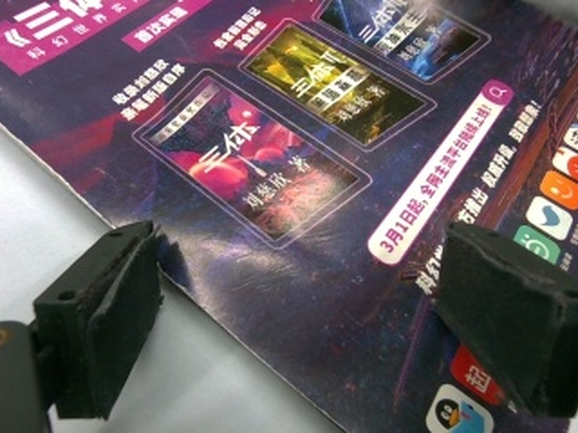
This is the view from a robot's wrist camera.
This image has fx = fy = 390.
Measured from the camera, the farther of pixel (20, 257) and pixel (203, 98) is pixel (203, 98).
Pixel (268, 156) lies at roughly 11.7 centimetres from the camera.
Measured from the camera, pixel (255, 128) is 12.2 centimetres away.
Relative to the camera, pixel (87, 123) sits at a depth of 11.0 centimetres.
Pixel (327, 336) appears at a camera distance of 9.2 centimetres.
